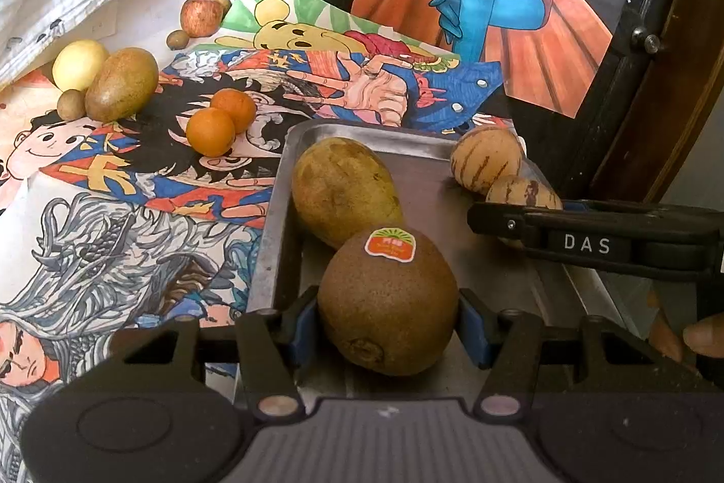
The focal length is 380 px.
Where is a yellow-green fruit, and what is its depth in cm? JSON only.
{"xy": [345, 194], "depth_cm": 17.7}
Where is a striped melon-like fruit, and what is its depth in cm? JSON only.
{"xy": [489, 152], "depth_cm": 25.1}
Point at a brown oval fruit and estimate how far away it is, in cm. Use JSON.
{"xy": [387, 311], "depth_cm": 11.9}
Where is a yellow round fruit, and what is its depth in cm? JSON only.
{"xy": [79, 62], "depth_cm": 23.3}
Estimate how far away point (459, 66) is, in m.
0.40
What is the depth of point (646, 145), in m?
0.74
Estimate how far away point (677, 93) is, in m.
0.64
